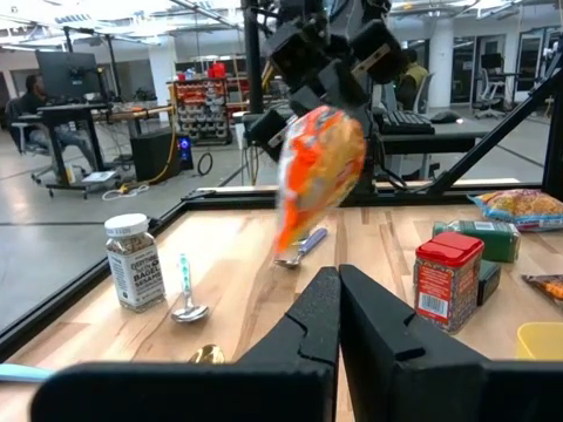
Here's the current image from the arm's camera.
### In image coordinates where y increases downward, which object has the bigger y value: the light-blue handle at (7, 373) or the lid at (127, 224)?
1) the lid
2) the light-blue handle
2

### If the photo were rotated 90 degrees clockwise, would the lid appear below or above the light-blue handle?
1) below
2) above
1

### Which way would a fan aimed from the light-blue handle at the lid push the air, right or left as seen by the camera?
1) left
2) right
2

